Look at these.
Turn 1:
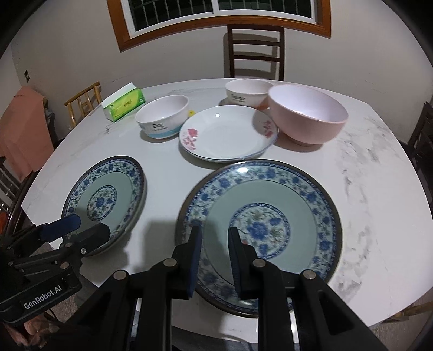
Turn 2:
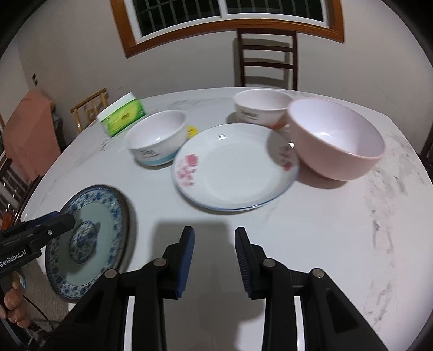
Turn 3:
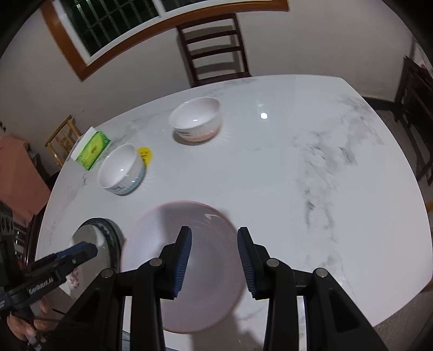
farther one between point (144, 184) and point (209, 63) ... Point (209, 63).
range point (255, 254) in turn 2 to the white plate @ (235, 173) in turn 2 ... 17 cm.
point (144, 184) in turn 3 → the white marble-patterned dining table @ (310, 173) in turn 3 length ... 33 cm.
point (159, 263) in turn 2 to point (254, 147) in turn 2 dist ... 23 cm.
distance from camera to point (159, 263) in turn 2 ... 7 cm.
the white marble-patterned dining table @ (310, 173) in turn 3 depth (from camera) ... 25 cm.
